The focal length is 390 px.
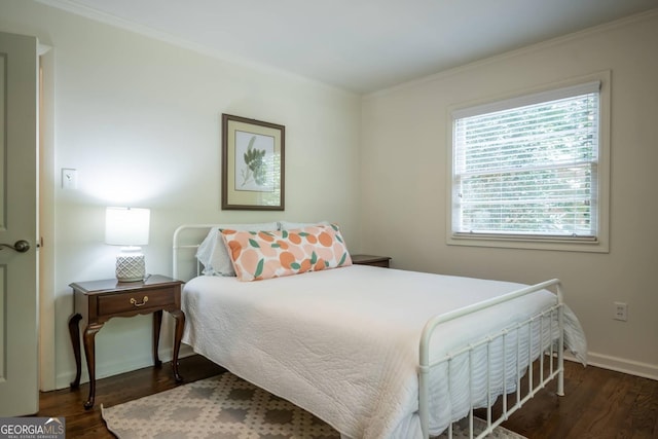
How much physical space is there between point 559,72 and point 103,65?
3.17 m

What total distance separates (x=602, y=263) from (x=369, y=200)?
215 cm

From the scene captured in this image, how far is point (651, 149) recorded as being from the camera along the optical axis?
2.54 metres

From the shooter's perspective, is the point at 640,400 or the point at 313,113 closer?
the point at 640,400

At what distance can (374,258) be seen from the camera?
3771 millimetres

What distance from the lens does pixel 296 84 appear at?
368cm

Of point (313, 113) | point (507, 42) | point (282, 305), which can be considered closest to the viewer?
point (282, 305)

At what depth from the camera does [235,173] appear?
323 centimetres

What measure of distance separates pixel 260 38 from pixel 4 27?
1499mm

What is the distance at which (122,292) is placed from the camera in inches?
88.4

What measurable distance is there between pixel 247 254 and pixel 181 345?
998 millimetres

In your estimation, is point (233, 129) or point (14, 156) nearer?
point (14, 156)

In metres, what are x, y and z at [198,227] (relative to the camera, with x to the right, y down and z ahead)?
(-0.98, 0.06, 2.97)

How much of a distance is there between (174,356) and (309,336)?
128 centimetres

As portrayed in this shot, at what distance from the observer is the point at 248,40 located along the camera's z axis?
115 inches

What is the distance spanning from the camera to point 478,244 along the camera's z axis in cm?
334

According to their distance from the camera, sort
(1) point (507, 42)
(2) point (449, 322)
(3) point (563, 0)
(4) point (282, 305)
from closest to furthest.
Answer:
1. (2) point (449, 322)
2. (4) point (282, 305)
3. (3) point (563, 0)
4. (1) point (507, 42)

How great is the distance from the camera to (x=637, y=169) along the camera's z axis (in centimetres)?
259

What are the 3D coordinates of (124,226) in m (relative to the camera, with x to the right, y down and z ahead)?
(-1.22, 0.04, 2.37)

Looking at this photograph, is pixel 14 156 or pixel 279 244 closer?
pixel 14 156

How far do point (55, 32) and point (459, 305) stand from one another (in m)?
2.76

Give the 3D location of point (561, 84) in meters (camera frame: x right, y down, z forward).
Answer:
(1.70, -0.98, 2.87)

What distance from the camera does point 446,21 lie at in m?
2.61
